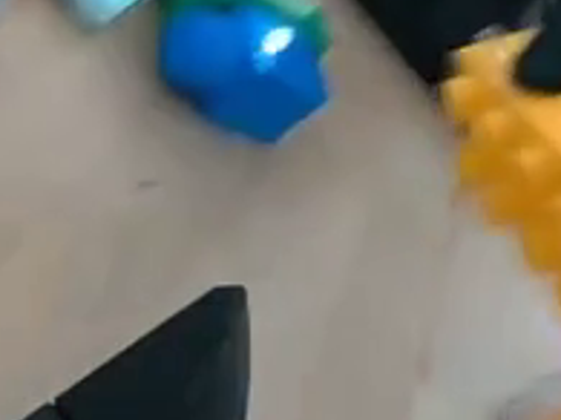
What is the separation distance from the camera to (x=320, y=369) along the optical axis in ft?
0.996

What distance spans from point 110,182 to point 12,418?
0.278ft

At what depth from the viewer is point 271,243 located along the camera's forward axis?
0.320m

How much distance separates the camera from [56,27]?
0.292 m

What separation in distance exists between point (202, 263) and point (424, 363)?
11.3cm

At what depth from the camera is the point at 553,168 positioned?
6.32 inches

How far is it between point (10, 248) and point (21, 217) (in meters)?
0.012

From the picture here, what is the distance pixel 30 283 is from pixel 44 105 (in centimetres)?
6.2

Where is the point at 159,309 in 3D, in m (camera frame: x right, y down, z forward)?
(-0.033, 0.027, 0.261)

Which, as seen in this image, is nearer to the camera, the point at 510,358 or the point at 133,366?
the point at 133,366

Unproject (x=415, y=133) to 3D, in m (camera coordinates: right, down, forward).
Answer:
(0.069, -0.039, 0.468)

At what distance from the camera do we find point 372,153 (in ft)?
1.370

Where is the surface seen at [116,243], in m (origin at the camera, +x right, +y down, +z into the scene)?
(-0.045, 0.009, 0.262)

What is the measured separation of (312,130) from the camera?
38.6 cm

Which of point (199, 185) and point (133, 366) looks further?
point (199, 185)

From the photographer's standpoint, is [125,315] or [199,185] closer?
[125,315]

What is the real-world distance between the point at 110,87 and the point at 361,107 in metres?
0.168

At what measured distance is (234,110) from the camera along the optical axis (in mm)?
328

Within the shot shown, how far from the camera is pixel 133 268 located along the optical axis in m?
0.262

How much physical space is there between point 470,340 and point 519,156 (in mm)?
242

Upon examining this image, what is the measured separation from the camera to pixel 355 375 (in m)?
0.316

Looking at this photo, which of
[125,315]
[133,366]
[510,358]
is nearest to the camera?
[133,366]

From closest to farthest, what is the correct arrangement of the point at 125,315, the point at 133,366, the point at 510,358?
the point at 133,366, the point at 125,315, the point at 510,358
